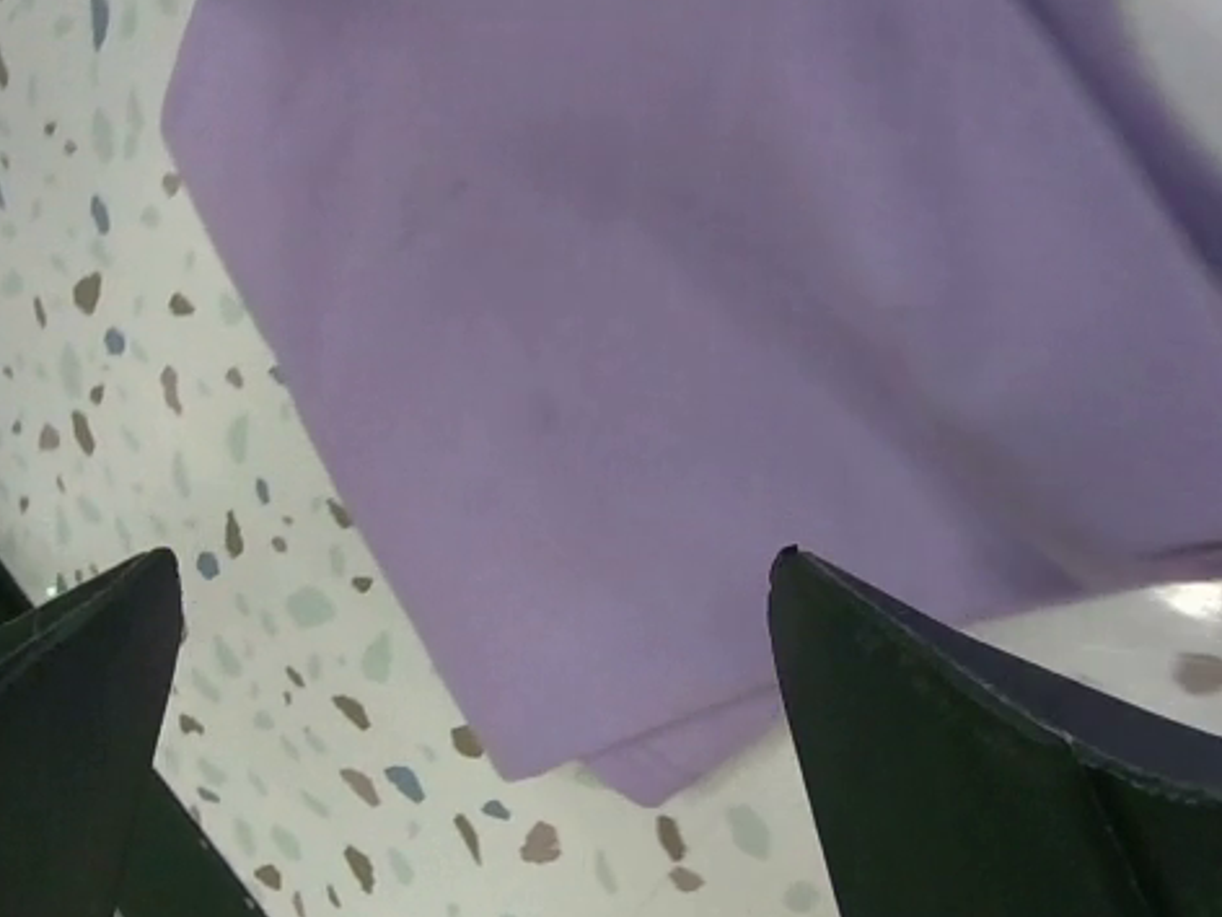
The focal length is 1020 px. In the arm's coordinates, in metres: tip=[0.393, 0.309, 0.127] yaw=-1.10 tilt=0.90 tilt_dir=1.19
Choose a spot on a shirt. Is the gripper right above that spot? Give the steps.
Shirt: at (746, 257)
Where the gripper would land: (795, 434)
Gap right in the image ≈ -0.014 m
Gap up in the image ≈ 0.041 m
Image right, in the arm's axes = (cos(yaw), sin(yaw)) = (cos(-1.10), sin(-1.10)) = (0.454, -0.891)
Image up, in the arm's axes = (-sin(yaw), cos(yaw)) = (0.891, 0.454)
Move = gap right * image right + gap up * image up = -0.014 * (0.454, -0.891) + 0.041 * (0.891, 0.454) = (0.030, 0.031) m
Goal = tip + move = (0.393, 0.309) + (0.030, 0.031) = (0.423, 0.340) m
Length of the move = sqrt(0.030^2 + 0.031^2) = 0.043 m
Lined up (within 0.02 m)? 0.043 >= 0.02, so no
